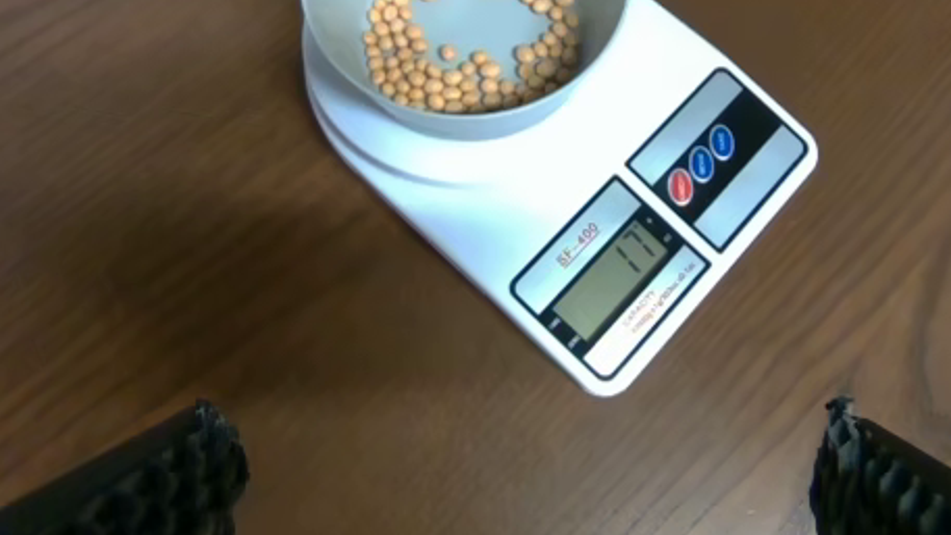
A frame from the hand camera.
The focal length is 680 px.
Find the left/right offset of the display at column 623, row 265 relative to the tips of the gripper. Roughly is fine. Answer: Close to 4 cm right.
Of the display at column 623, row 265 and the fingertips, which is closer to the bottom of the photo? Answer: The fingertips are closer to the bottom edge than the display at column 623, row 265.
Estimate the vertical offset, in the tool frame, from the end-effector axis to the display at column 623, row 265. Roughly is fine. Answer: Go 7 cm down.
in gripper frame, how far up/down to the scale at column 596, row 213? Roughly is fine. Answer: Move the gripper 5 cm down.
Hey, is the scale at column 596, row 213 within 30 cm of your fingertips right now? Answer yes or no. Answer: Yes.
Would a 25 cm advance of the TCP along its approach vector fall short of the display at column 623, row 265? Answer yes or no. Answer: No.
